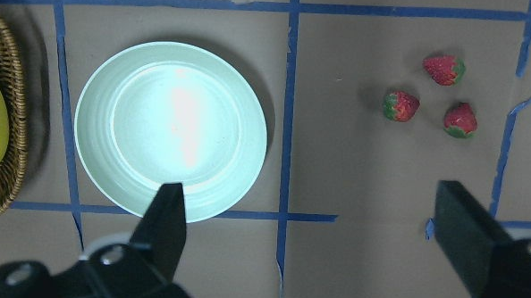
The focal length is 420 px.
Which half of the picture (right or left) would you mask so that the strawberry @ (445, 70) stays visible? left
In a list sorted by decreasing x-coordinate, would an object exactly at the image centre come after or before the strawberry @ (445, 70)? after
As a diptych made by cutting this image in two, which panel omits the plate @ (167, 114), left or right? right
